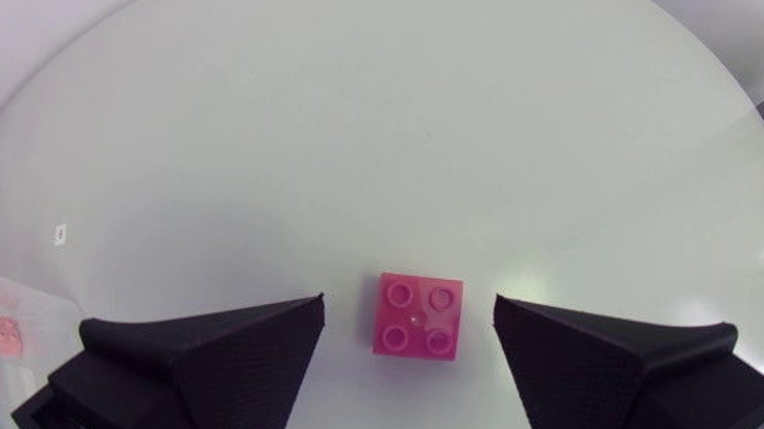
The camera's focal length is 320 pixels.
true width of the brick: 1.2in
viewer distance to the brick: 4.5in
